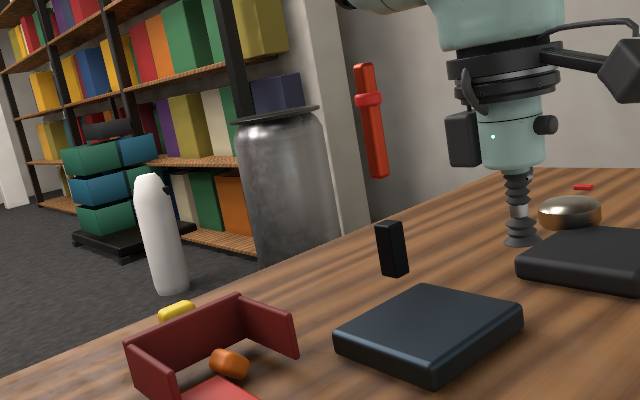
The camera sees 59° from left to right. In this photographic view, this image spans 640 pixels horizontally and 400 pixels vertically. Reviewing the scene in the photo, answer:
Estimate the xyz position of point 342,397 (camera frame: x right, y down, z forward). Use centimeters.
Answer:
(1.8, 15.7, 45.1)

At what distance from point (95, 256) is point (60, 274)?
37.2 cm

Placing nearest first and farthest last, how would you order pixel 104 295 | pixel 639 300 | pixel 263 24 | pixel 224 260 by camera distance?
pixel 639 300
pixel 263 24
pixel 104 295
pixel 224 260

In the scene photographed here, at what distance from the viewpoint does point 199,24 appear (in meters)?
3.690

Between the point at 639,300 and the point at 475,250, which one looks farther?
the point at 475,250

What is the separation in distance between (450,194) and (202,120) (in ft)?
10.383

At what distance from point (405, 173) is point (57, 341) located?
216.7cm

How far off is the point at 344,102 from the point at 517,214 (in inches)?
116.80

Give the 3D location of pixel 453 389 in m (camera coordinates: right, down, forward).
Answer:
(0.102, 0.145, 0.435)

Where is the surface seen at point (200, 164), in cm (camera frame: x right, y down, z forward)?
(-77.8, -23.1, 368.7)

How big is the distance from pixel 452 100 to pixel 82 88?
3956 mm

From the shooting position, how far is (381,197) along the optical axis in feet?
12.424

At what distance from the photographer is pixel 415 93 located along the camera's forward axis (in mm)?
3327

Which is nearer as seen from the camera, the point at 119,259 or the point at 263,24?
the point at 263,24

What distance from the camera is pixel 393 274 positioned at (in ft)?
1.991

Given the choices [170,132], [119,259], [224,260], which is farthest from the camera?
[170,132]

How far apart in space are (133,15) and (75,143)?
66.02 inches

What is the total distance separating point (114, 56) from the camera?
428.7 centimetres

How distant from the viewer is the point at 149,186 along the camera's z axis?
3.063 metres

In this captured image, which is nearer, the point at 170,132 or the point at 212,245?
the point at 212,245

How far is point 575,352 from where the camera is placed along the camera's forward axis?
455 mm

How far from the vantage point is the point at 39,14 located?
212.19 inches

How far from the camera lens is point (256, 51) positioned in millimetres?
3141
